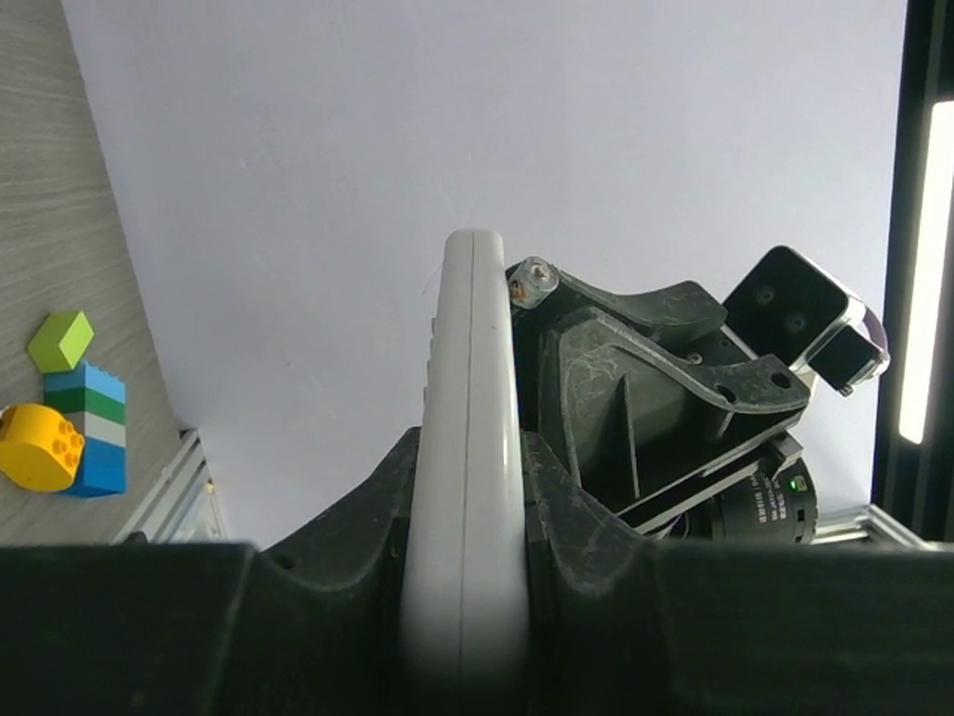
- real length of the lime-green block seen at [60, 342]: 0.056 meters
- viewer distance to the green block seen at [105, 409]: 0.525 meters
